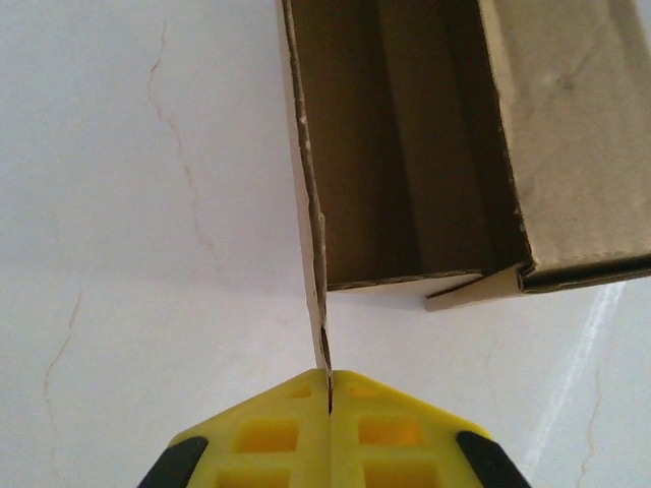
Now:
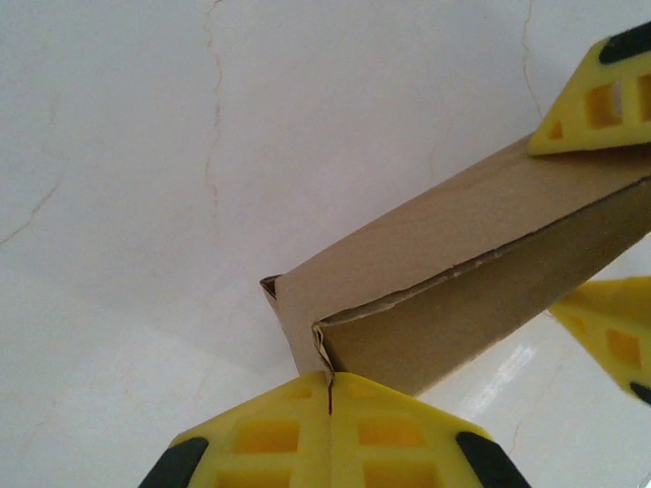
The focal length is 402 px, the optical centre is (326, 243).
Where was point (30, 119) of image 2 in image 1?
[41, 245]
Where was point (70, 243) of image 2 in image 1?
[109, 340]
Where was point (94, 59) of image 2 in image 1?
[71, 170]
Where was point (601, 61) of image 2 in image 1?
moved
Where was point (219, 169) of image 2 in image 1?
[207, 223]
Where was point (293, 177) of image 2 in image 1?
[276, 203]
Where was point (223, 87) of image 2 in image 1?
[184, 146]
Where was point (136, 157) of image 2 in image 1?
[134, 241]
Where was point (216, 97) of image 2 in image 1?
[181, 157]
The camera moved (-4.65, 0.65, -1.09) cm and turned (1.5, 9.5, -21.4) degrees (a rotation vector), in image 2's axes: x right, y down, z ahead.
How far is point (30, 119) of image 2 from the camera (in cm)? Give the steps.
Same point in image 1: (41, 245)
Lens distortion: small
Corrected for the turn = (41, 245) rotated by (-1.5, -9.5, 21.4) degrees = (-50, 124)
Disparity in x = -50 − 30 = -80 px
Pixels from centre = -50 − 326 = -376 px
Depth = (focal length × move right − pixels from centre × move ahead) ÷ disparity = (402 × (-4.65) − (-376) × (-1.09)) ÷ (-80) = (-1869.3 − 409.84) ÷ (-80) = -2279.14 ÷ (-80) = 28.5 cm
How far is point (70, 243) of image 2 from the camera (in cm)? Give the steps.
Same point in image 1: (109, 340)
Lens distortion: small
Corrected for the turn = (109, 340) rotated by (-1.5, -9.5, 21.4) degrees = (-13, 253)
Disparity in x = -13 − 70 = -83 px
Pixels from centre = -13 − 326 = -339 px
Depth = (focal length × move right − pixels from centre × move ahead) ÷ disparity = (402 × (-4.65) − (-339) × (-1.09)) ÷ (-83) = (-1869.3 − 369.51) ÷ (-83) = -2238.81 ÷ (-83) = 27.0 cm
